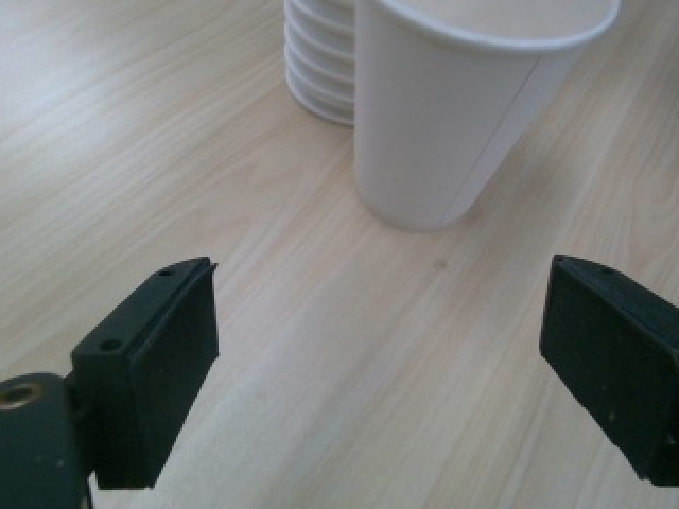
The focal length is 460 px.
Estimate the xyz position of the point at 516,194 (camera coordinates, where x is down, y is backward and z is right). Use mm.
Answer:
(-32, -248, 95)

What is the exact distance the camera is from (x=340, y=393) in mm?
183

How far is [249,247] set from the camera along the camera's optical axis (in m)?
0.215

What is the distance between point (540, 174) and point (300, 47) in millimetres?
148

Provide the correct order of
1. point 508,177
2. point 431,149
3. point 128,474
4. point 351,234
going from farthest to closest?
1. point 508,177
2. point 351,234
3. point 431,149
4. point 128,474

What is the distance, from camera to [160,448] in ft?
0.240

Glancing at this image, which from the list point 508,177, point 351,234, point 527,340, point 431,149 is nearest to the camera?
point 431,149

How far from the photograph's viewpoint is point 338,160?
0.250 m

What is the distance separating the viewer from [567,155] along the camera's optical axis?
268 mm

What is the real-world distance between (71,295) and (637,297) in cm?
20.2

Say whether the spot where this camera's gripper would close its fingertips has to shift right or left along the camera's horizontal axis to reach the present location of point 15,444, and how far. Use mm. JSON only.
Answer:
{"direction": "left", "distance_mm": 47}

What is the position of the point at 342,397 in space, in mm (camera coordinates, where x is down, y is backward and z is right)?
(57, -182, 1)

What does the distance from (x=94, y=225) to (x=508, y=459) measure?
8.07 inches

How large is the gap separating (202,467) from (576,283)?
0.462 feet

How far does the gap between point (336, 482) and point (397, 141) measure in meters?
0.128

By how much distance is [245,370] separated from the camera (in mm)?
184

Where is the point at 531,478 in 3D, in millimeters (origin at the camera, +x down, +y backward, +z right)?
(84, -172, 72)

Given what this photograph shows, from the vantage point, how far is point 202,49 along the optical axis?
29.3cm

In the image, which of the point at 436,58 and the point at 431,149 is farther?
the point at 431,149

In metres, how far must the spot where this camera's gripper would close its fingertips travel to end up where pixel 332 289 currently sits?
0.095

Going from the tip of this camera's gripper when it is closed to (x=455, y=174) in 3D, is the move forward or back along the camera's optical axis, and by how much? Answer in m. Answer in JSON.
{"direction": "forward", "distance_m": 0.071}

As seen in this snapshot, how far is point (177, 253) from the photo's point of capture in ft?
0.689

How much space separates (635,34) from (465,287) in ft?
0.925

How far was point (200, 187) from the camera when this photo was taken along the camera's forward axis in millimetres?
232

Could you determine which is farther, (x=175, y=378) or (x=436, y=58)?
(x=436, y=58)

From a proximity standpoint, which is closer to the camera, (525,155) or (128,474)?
(128,474)

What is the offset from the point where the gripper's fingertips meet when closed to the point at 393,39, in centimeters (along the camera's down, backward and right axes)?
(-7.3, -2.6, 0.8)
